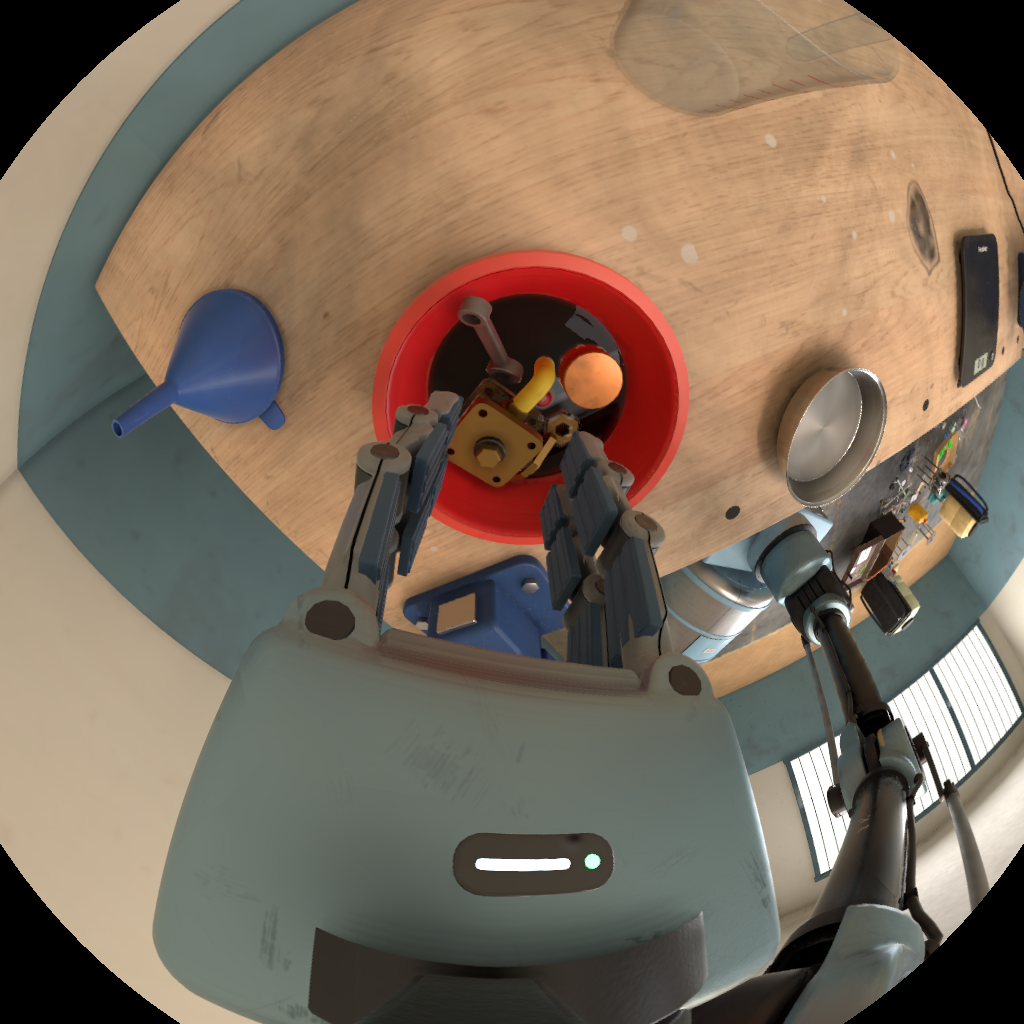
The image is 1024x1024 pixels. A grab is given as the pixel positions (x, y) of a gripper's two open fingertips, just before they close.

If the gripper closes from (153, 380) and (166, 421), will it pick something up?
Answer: Yes

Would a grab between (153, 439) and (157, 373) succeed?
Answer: Yes

